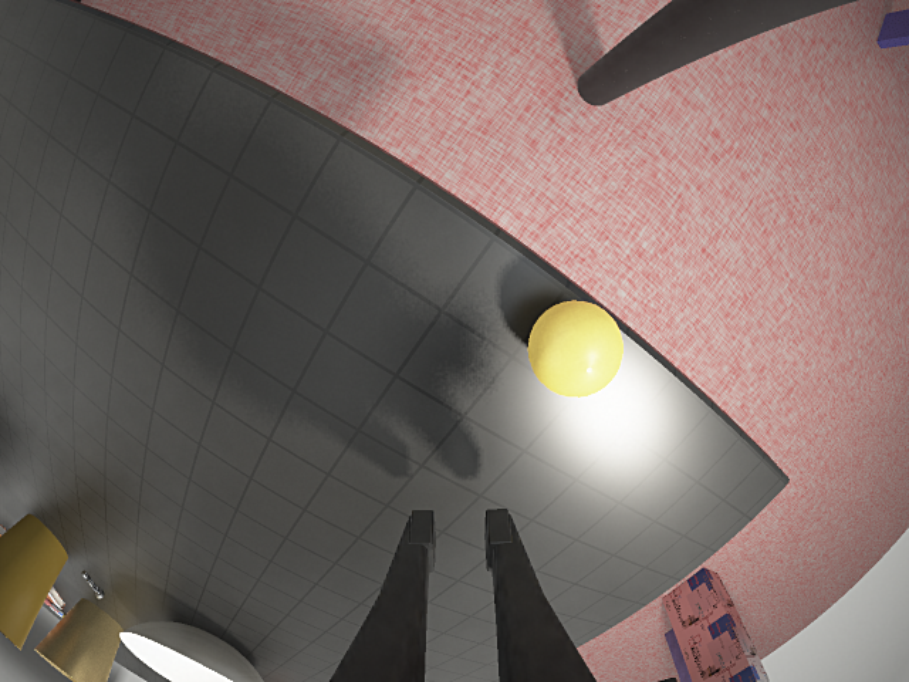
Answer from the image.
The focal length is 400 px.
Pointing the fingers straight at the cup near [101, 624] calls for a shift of thirty-five centimetres left and twenty-four centimetres down.
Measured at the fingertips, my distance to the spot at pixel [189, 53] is seventeen centimetres.
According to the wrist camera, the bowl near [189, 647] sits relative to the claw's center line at fifteen centimetres down.
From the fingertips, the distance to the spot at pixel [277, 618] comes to sixteen centimetres.
